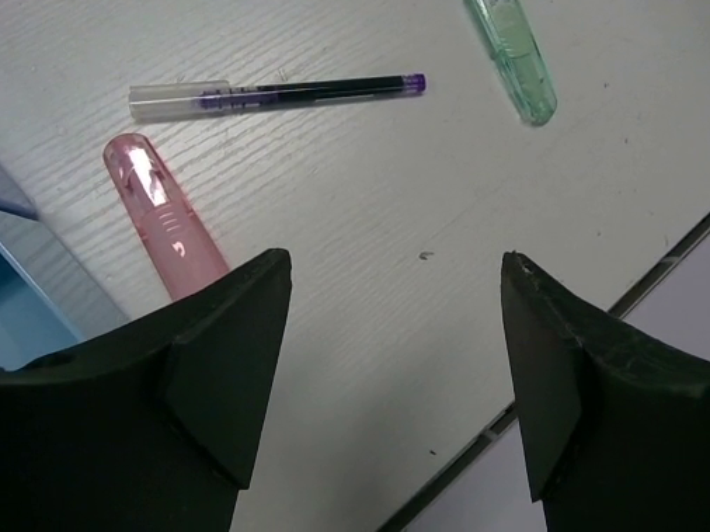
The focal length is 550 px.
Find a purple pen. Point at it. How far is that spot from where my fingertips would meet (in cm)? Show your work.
Where the fingertips would meet: pixel (393, 262), depth ≈ 14.9 cm
Purple pen: pixel (185, 100), depth ≈ 25.7 cm
Forward = object depth - fingertip depth = 25.7 - 14.9 = 10.8 cm
Right of the fingertips ≈ -10.1 cm
Down from the fingertips ≈ -6.4 cm
Total distance = sqrt(forward^2 + right^2 + down^2) = sqrt(10.8^2 + (-10.1)^2 + (-6.4)^2) = 16.1 cm
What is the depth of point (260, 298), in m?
0.122
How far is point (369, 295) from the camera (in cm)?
27.0
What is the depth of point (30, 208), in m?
0.227
